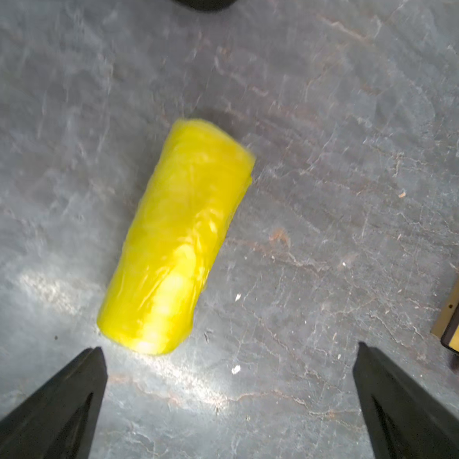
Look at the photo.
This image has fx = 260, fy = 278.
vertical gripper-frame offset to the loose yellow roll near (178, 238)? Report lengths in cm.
Just 0.8 cm up.

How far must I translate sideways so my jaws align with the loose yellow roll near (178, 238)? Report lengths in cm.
2.8 cm to the left or so.

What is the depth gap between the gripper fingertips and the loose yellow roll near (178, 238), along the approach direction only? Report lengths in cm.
About 7.1 cm, forward only.

